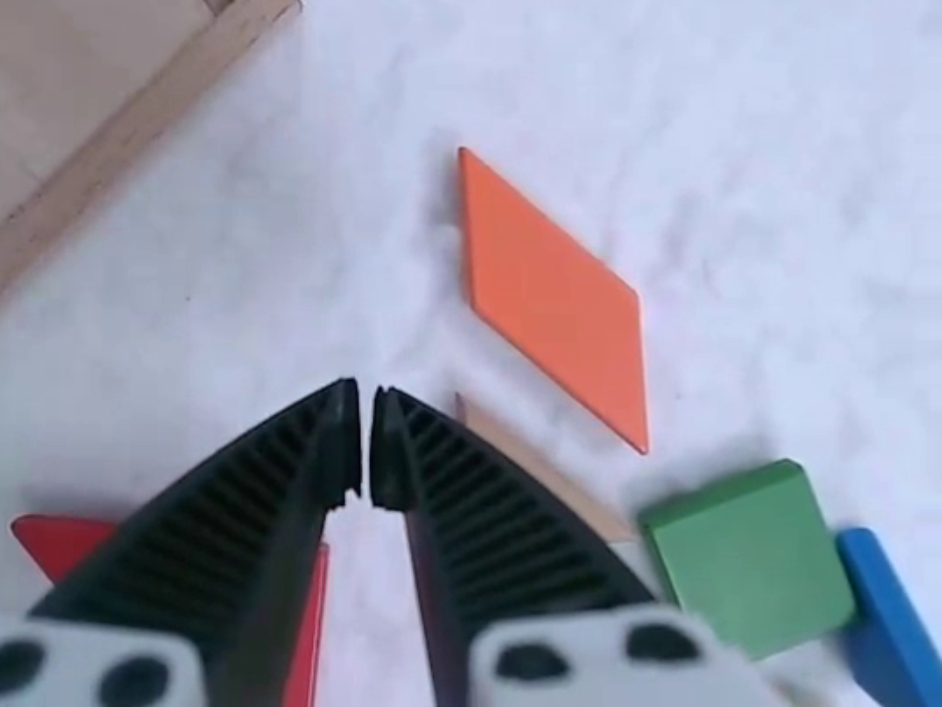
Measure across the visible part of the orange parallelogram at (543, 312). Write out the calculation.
Physical size ~ 2.6 cm
Opposite edges: (513, 348), (594, 254)
Apparent size = sqrt((594 - 513)**2 + (348 - 254)**2) = 124 px
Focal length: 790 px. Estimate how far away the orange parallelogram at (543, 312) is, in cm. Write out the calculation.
Distance = focal length * physical size / apparent size = 790 * 2.6 / 124 = 16.6 cm
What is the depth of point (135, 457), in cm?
17.3
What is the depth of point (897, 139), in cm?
17.3
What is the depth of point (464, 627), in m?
0.080
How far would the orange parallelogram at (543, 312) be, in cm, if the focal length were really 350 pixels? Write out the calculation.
Distance = focal length * physical size / apparent size = 350 * 2.6 / 124 = 7.3 cm
